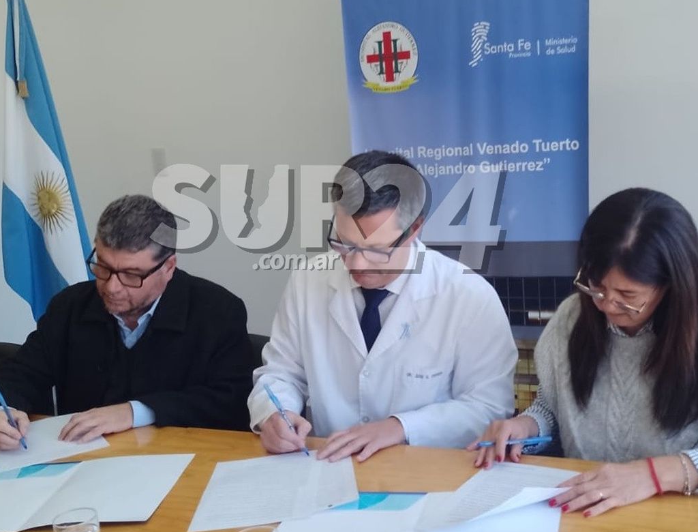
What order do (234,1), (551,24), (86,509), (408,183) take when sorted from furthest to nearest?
(234,1) → (551,24) → (408,183) → (86,509)

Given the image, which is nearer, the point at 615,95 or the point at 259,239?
the point at 615,95

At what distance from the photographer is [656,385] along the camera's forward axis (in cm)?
157

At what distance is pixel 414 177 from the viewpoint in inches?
76.6

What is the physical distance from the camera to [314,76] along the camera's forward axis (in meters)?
3.55

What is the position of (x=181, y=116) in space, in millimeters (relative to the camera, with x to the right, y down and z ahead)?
(-863, -768, 3826)

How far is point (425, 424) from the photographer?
1.74m

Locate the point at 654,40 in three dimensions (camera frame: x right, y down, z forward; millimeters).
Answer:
(1226, -907, 3015)

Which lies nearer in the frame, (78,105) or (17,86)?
(17,86)

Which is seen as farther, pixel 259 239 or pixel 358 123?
pixel 259 239

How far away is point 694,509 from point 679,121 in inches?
84.3

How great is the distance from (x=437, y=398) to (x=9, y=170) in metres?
2.33

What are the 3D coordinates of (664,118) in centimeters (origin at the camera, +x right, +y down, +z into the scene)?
(128, -60, 307)

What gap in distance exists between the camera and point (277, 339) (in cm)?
206

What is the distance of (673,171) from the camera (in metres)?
3.11

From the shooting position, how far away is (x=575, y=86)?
114 inches

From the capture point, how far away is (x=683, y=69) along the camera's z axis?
3000 mm

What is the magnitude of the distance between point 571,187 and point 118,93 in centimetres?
236

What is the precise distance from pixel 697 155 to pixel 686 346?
184 cm

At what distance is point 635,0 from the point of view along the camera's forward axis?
3003mm

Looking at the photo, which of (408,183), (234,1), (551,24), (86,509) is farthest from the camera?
(234,1)

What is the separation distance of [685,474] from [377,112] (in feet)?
7.07

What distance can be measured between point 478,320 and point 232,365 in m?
0.69
